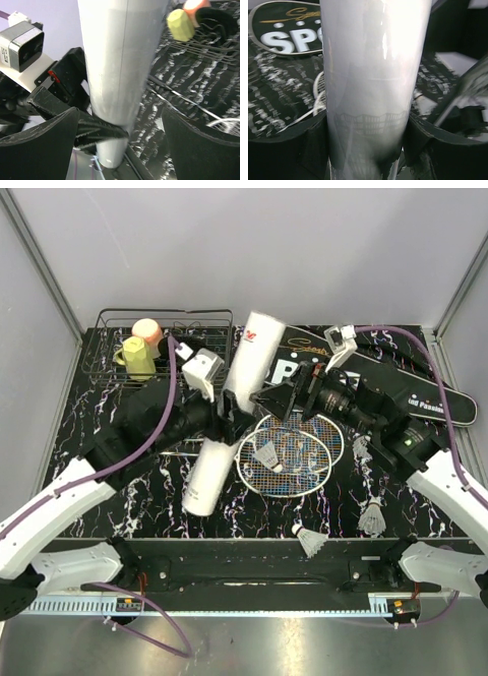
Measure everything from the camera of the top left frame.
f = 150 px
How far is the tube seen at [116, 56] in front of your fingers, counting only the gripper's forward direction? about 1.7 centimeters
